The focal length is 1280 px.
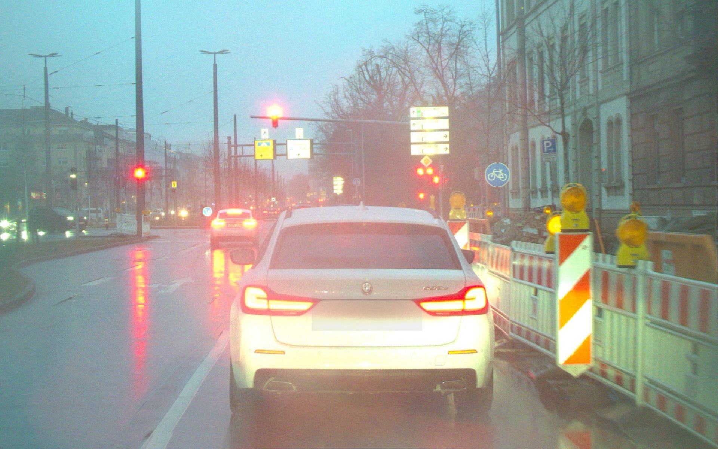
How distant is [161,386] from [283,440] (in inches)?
31.9

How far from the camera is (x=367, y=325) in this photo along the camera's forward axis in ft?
25.4

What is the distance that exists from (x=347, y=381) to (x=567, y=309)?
9.00 ft

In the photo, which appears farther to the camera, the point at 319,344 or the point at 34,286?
the point at 34,286

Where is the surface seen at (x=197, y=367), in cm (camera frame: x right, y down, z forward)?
(-96, 88, 770)

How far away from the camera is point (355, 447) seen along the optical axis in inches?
302

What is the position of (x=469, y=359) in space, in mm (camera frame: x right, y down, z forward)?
(681, 835, 7718)

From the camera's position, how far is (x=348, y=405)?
7743mm

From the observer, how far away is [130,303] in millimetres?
7591

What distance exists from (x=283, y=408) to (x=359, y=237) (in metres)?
1.13

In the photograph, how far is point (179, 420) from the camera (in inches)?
300

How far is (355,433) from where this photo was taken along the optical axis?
7.70m

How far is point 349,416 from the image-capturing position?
7.70 m

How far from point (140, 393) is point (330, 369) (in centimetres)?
113

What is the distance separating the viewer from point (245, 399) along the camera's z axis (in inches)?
304

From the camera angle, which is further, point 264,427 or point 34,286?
point 34,286

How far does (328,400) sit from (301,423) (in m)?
0.22

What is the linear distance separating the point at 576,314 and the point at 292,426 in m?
3.01

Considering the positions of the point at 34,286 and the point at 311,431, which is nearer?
the point at 311,431

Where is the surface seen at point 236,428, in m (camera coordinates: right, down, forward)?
(-0.72, 1.24, 7.66)

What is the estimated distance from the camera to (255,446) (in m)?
7.67
